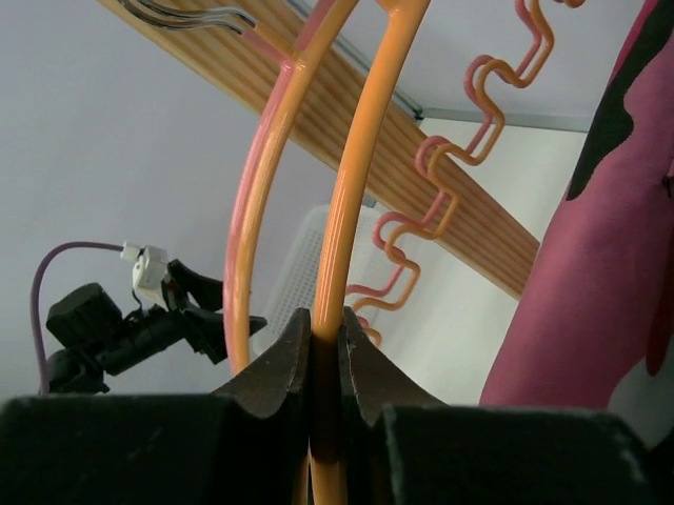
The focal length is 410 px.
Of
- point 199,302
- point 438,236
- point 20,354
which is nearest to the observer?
point 438,236

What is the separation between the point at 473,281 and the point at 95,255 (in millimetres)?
682

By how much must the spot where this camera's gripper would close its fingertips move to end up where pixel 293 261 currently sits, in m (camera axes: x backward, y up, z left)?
(-0.776, 0.008, 0.094)

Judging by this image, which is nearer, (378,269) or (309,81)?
(309,81)

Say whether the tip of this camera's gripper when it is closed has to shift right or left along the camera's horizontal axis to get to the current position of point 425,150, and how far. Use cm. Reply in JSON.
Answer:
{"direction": "right", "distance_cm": 5.3}

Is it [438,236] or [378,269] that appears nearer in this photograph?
[438,236]

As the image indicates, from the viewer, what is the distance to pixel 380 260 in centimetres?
78.0

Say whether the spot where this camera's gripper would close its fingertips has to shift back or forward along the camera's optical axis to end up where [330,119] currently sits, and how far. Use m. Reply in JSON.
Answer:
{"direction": "forward", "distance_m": 0.054}

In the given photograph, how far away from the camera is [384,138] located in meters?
0.22

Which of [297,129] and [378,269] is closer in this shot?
[297,129]

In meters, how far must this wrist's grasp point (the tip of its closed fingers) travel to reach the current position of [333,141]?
0.10

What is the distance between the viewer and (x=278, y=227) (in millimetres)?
937

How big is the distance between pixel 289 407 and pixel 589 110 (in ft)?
2.27

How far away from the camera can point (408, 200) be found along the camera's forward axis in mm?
242

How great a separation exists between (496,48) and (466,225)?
43.6 cm

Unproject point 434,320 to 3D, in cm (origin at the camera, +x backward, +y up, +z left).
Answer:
(-68.5, -10.7, -16.2)

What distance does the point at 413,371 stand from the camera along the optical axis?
26.68 inches

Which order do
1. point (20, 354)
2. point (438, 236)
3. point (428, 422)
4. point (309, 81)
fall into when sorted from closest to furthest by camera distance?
point (428, 422) < point (309, 81) < point (438, 236) < point (20, 354)

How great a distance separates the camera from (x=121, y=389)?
0.90 m

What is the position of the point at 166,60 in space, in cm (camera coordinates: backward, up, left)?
(-72.0, 34.5, 29.9)

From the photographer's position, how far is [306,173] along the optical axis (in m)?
0.92

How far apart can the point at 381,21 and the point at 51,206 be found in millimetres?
652

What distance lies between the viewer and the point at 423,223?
0.807 feet

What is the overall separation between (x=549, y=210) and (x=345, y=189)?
57.9 cm

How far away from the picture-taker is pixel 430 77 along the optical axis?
0.78 meters

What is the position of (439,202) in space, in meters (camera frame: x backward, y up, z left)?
(-0.243, 0.031, -0.060)

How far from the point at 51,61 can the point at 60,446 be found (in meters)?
0.82
